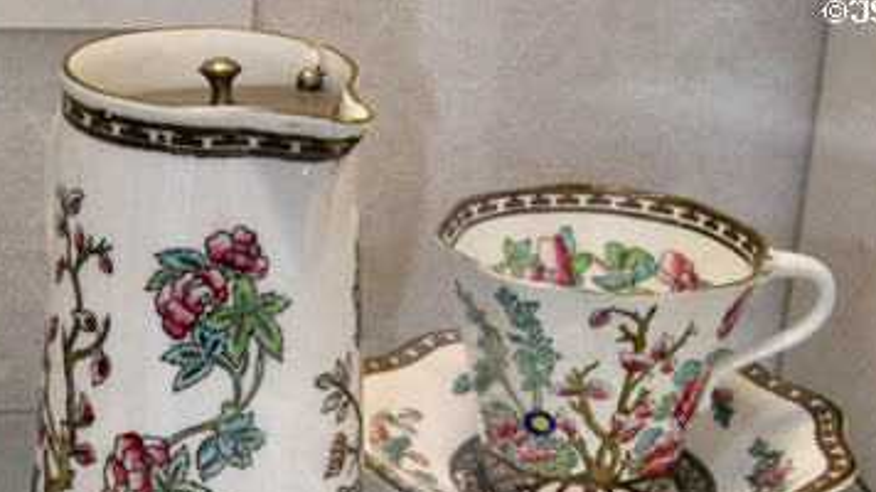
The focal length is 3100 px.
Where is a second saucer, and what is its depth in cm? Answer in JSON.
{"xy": [704, 488], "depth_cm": 89.7}
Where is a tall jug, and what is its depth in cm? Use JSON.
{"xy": [203, 360], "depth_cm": 76.5}
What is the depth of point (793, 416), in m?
0.90
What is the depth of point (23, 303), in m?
0.95
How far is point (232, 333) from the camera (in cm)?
76.3
